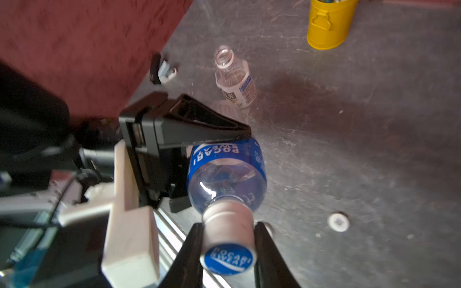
Is `depth(the blue-and-white cap near column 227, row 249) - depth(the white-labelled bottle near column 235, row 80)` negative or positive?
Negative.
If you slide a card upward over the picture from the bottom, which of the blue-and-white cap near column 227, row 249 or the white-labelled bottle near column 235, row 80 disappears later?
The white-labelled bottle.
